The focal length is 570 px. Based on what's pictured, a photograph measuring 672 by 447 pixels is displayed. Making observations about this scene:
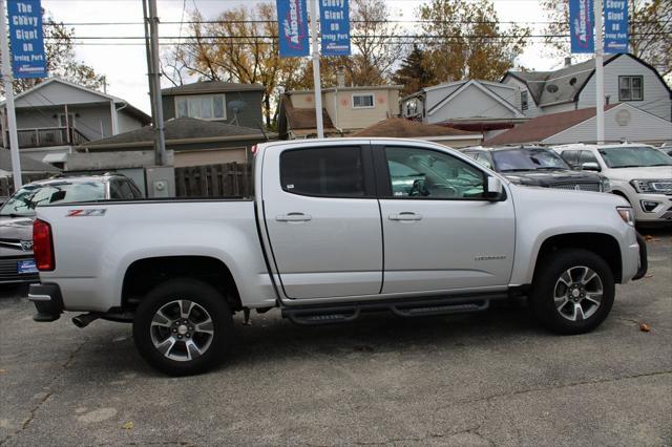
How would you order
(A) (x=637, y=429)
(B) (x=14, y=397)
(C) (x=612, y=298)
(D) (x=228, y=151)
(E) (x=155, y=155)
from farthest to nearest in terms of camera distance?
(D) (x=228, y=151), (E) (x=155, y=155), (C) (x=612, y=298), (B) (x=14, y=397), (A) (x=637, y=429)

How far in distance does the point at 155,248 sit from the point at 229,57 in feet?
149

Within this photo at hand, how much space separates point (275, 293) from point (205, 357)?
30.6 inches

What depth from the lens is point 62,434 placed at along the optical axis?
3791mm

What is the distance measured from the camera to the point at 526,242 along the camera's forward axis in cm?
514

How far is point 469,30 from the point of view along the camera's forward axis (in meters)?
45.9

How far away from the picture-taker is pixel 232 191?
1764 centimetres

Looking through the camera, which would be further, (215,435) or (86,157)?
(86,157)

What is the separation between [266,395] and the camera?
4328 millimetres

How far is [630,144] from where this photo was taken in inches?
500

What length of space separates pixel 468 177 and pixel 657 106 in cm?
3737

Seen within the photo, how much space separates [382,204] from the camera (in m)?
4.90

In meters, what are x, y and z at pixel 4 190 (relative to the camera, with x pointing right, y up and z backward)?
(-10.24, 1.02, -17.56)

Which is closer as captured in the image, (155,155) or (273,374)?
(273,374)

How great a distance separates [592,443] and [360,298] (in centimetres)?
211

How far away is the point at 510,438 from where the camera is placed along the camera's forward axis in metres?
3.54

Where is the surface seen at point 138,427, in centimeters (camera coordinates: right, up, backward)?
(-134, -139, -386)

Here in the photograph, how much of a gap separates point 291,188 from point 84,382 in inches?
93.5

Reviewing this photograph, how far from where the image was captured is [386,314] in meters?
6.48

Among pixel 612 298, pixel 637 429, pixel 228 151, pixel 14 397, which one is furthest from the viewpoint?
pixel 228 151

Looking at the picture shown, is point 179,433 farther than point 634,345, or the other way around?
point 634,345

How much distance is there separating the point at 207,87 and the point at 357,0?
21019mm

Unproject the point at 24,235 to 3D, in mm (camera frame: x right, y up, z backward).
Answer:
(-4329, -168, -7902)
